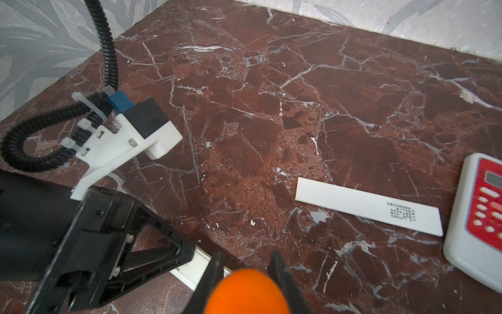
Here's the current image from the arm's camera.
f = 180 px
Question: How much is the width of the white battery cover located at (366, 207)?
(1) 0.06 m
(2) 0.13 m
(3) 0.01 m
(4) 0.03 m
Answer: 4

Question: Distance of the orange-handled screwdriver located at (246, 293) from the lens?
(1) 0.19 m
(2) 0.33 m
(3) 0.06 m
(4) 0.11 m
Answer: 3

